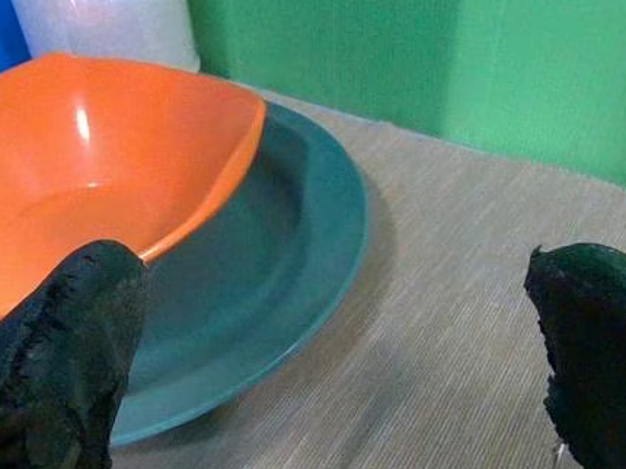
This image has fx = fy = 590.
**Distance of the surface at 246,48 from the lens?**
approx. 41.1 cm

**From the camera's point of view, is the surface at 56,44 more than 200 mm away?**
yes

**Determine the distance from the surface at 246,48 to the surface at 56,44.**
approx. 12.6 cm

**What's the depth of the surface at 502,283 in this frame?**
approx. 26.4 cm

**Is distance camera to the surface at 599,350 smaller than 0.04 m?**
no

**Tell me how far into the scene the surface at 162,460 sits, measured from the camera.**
approx. 20.2 cm

